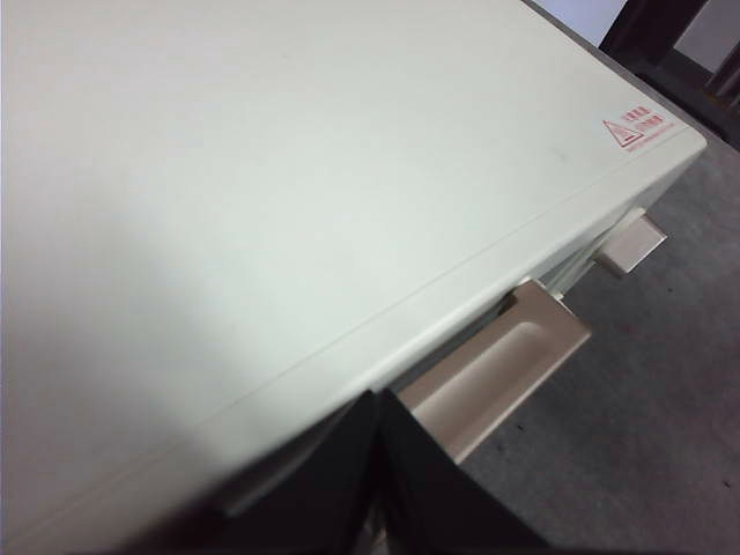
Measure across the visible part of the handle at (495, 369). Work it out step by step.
Physical size ≈ 2.2 cm
Opposite edges: (467, 340), (524, 398)
Apparent size = sqrt((524 - 467)^2 + (398 - 340)^2) = 81 px
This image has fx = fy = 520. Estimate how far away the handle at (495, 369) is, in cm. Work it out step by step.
Depth = focal length * physical size / apparent size = 520 * 2.2 / 81 = 14.1 cm
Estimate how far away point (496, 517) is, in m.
0.07
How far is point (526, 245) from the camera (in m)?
0.17
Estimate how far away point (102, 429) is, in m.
0.10
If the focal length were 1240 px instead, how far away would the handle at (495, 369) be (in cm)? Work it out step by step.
Depth = focal length * physical size / apparent size = 1240 * 2.2 / 81 = 33.7 cm
